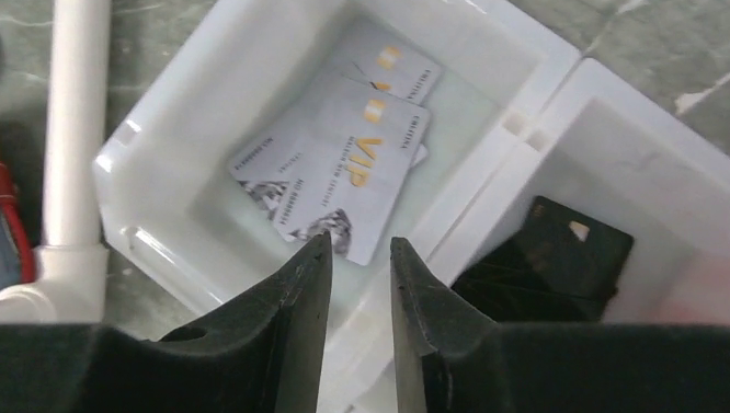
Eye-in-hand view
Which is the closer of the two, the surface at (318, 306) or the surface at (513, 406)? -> That would be the surface at (513, 406).
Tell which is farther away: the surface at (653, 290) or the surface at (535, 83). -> The surface at (653, 290) is the more distant one.
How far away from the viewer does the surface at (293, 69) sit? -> About 24.6 cm.
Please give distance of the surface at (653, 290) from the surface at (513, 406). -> Approximately 24.3 cm.
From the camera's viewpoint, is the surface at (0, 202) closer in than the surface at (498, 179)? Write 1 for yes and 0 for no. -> 0
